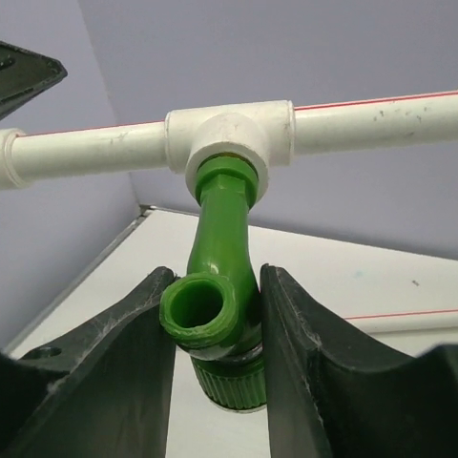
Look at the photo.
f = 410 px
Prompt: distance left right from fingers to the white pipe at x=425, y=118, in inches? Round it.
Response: Right: 4 in.

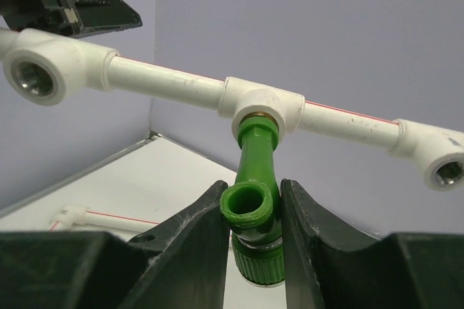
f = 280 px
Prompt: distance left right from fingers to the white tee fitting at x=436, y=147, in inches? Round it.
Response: Right: 5 in.

